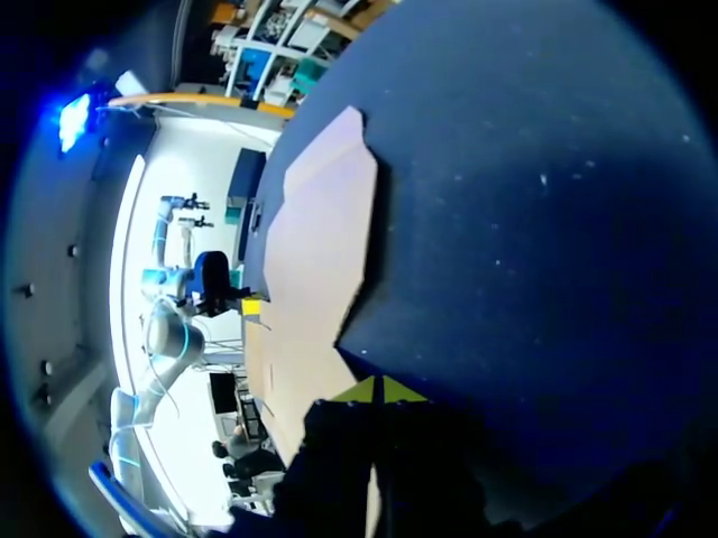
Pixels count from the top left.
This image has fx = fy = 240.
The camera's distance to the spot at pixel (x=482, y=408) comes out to 6.4 cm.
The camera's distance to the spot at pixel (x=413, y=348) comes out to 9.3 cm.
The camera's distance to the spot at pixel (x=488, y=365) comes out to 6.6 cm.
